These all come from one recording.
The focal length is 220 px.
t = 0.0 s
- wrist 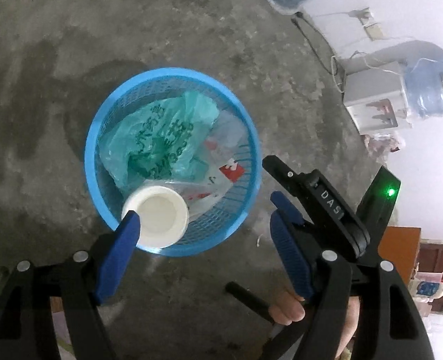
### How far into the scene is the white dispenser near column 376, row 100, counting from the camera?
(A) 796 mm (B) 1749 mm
A

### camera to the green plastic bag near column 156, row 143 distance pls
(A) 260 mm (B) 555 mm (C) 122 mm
A

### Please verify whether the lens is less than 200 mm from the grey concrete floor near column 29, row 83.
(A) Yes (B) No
B

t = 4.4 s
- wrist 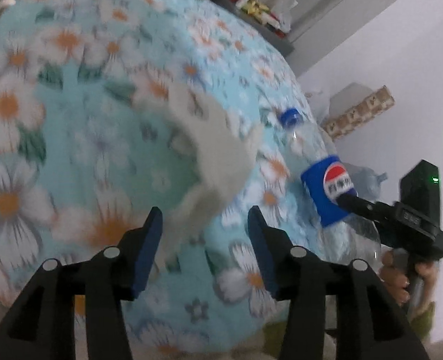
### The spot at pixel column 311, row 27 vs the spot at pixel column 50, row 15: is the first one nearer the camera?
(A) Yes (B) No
B

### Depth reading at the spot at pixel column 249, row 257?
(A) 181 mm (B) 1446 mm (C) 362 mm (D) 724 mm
A

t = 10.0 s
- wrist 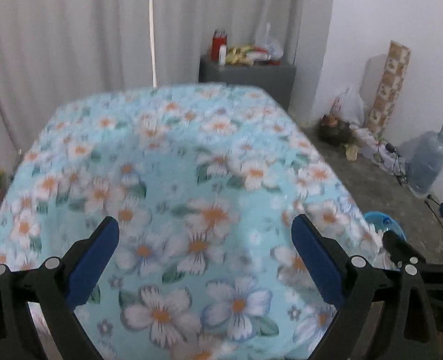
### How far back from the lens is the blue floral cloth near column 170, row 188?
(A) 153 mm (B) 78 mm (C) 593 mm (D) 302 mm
D

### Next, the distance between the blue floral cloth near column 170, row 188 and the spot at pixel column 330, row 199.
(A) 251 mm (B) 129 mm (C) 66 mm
A

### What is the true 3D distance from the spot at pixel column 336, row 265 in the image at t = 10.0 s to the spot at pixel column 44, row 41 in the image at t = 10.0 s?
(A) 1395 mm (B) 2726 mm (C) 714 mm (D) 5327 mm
A

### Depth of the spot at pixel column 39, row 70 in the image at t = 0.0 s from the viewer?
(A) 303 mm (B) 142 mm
A

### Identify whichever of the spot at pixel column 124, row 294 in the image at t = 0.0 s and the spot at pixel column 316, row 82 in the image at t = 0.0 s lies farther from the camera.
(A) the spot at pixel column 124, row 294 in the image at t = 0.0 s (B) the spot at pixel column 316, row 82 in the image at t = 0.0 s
B

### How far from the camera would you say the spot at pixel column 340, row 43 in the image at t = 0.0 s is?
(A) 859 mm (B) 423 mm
A

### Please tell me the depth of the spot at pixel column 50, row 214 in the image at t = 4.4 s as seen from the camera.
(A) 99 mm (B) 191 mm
A

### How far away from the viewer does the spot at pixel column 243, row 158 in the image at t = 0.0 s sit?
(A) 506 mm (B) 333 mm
B

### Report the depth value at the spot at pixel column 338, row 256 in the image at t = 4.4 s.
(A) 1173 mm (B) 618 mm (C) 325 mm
C

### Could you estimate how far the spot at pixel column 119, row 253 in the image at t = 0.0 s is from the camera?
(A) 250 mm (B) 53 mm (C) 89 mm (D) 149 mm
C

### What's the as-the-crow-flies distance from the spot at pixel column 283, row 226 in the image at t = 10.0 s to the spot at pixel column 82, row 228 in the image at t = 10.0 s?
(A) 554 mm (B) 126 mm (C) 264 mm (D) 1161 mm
C

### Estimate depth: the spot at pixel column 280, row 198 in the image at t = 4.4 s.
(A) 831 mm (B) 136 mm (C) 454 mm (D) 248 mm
D

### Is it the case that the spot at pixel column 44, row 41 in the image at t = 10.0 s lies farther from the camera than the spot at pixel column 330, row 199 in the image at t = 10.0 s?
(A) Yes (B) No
A

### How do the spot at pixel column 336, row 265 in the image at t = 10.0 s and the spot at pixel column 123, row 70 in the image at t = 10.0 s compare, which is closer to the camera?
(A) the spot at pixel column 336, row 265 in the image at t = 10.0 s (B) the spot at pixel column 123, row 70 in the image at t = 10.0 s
A

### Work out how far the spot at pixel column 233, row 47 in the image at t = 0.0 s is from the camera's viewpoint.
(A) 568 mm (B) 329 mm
A

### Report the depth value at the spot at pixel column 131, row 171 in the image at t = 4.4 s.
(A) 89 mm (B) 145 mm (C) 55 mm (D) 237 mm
B

